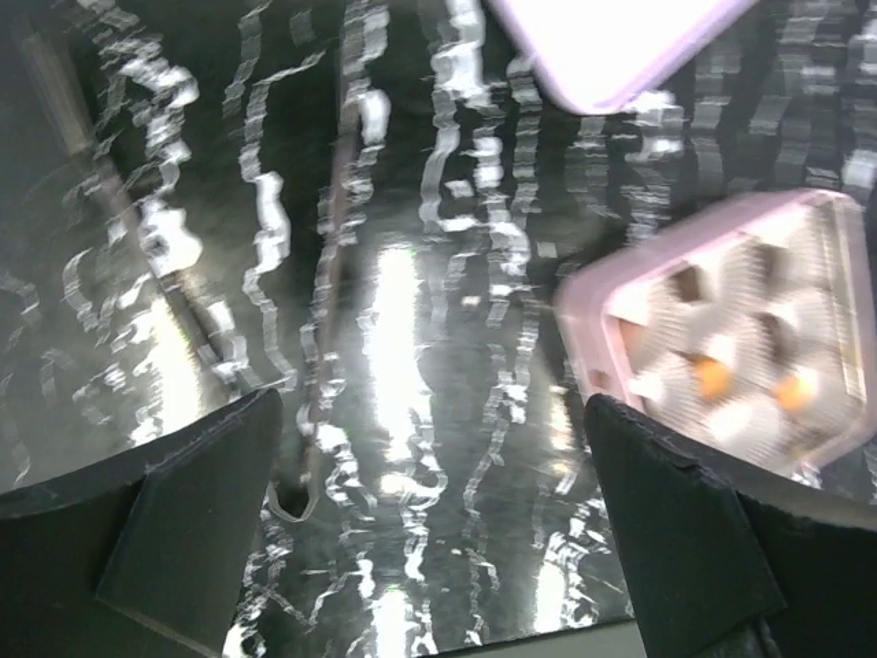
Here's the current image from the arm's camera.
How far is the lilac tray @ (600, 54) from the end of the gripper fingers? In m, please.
0.273 m in a straight line.
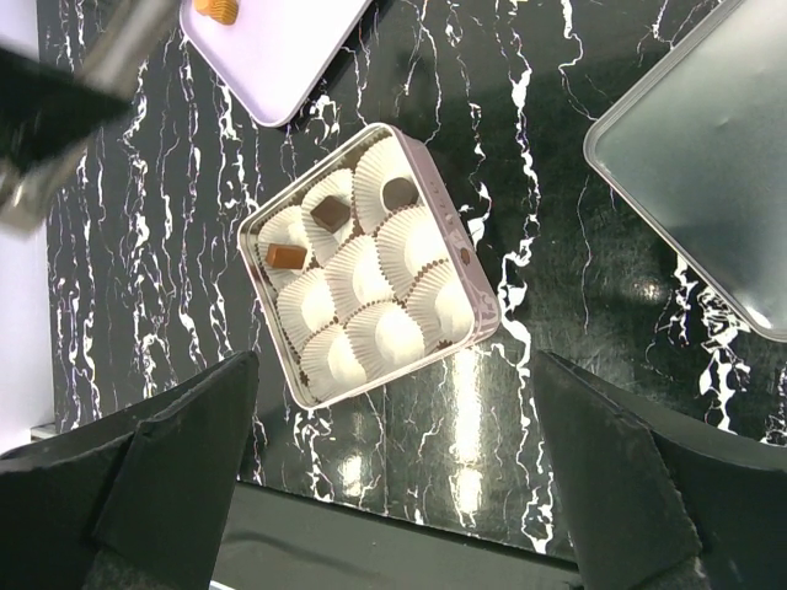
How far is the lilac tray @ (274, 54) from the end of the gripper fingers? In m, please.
0.442 m in a straight line.
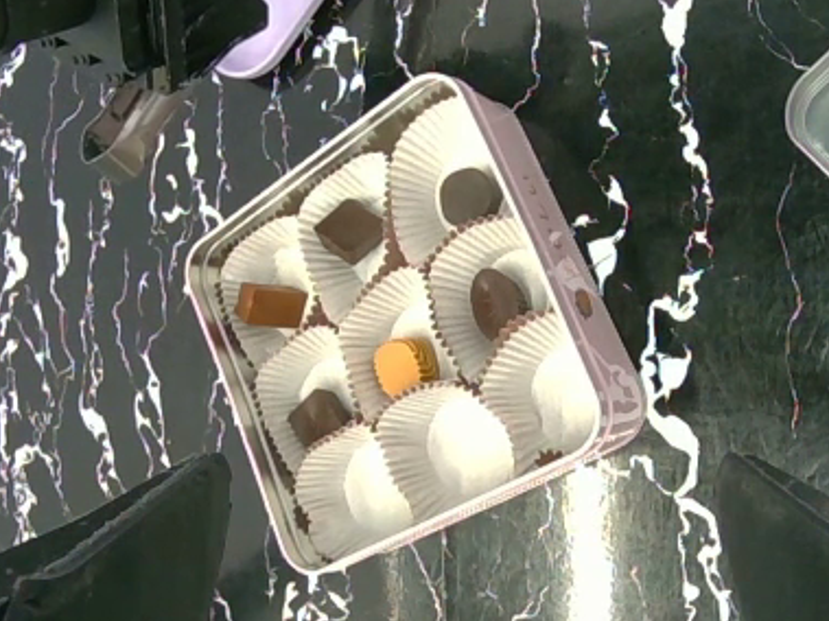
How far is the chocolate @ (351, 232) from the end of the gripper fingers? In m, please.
0.306 m in a straight line.
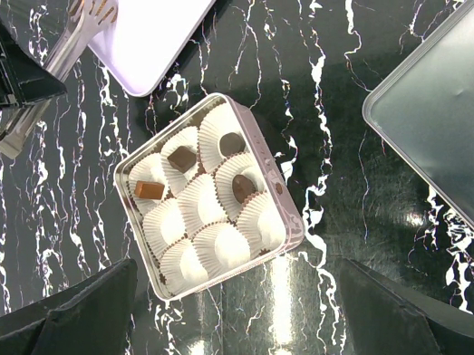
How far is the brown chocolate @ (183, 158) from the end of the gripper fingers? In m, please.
0.310 m in a straight line.
